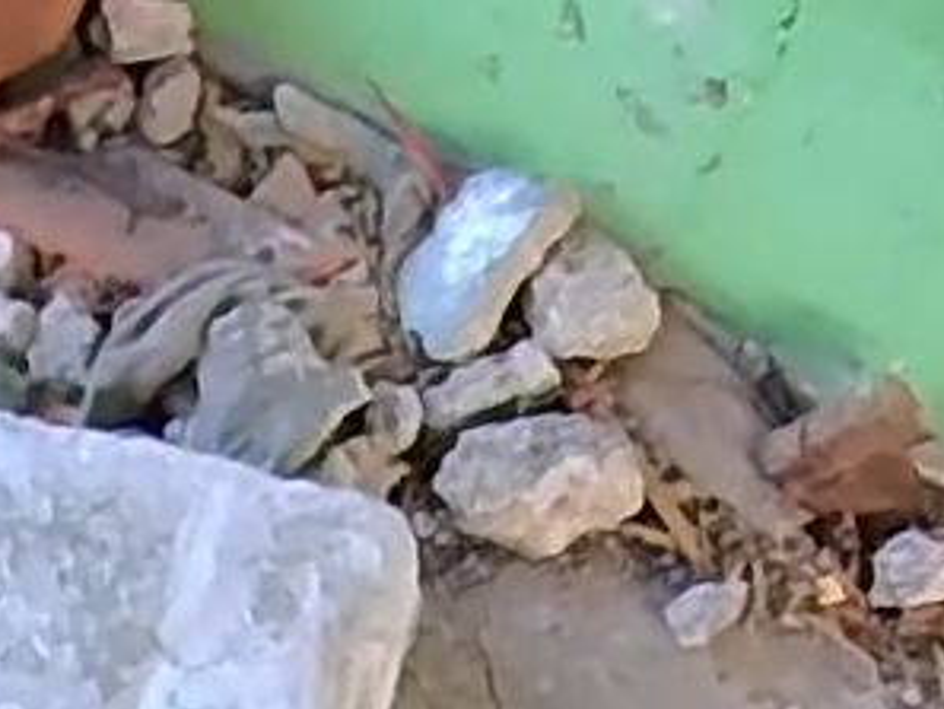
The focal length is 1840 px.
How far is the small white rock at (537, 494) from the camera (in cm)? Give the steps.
Edge pixels: (431, 485), (644, 485)
True span ≈ 10.9 cm
Span in the image = 644 − 431 = 213 px
Distance = focal length × true span / span in the image = 1840 × 10.9 / 213 = 94.2 cm
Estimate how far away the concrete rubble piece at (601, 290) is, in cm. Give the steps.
Edge pixels: (541, 267), (647, 348)
True span ≈ 7.1 cm
Span in the image = √((647 − 541)² + (348 − 267)²) = 133 px
Distance = focal length × true span / span in the image = 1840 × 7.1 / 133 = 98.2 cm
